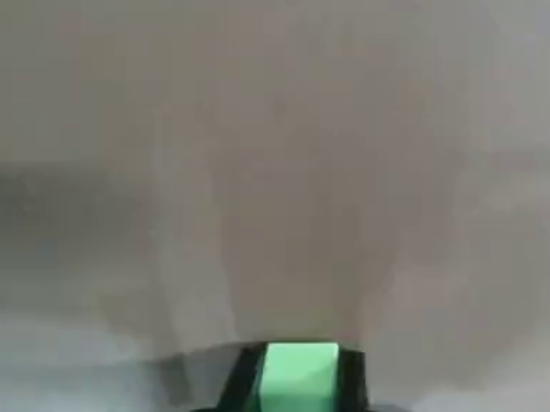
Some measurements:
[request] What's the range from the camera to pixel (236, 309)? A rough figure will do. Don't use digits.
[reply] six inches
[request] What's the range from the camera to pixel (455, 307)? A rough figure will do. Don't use digits.
[reply] six inches
[request] What's the range from the camera to pixel (60, 249)? A rough figure will do. Don't use digits.
[reply] six inches
[request] What's the range from the camera to pixel (476, 375)? A rough figure will do. Don't use digits.
[reply] six inches
[request] What's the range from the camera to pixel (472, 179)? A rough figure will do. Don't use digits.
[reply] five inches
[request] What's the range from the camera to pixel (380, 97)? A rough figure will do. Don't use digits.
[reply] five inches
[request] Work out how far pixel (495, 151) is from the camera's viewpoint. A rough figure will do. Don't use digits.
[reply] five inches
